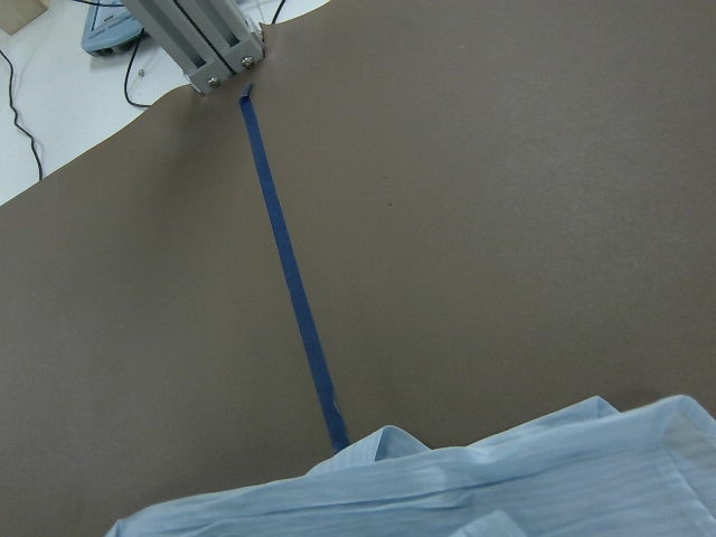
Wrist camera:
the spot at pixel 596,416 depth from viewpoint	227 mm
camera-nearest of the spot at pixel 16,273 and the spot at pixel 651,224	The spot at pixel 651,224
the spot at pixel 8,308 observed depth	427 mm
the spot at pixel 404,342 depth	277 mm
